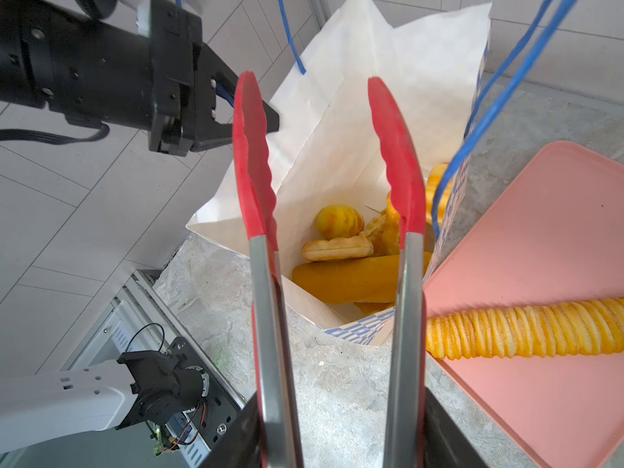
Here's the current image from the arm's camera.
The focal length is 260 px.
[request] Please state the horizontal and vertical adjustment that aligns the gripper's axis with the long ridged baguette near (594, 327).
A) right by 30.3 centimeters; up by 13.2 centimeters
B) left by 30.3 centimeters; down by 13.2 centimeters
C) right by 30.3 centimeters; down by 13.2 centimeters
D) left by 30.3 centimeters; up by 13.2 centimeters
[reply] C) right by 30.3 centimeters; down by 13.2 centimeters
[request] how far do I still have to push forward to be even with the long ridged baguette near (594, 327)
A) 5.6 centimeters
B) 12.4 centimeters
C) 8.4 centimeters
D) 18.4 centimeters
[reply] D) 18.4 centimeters
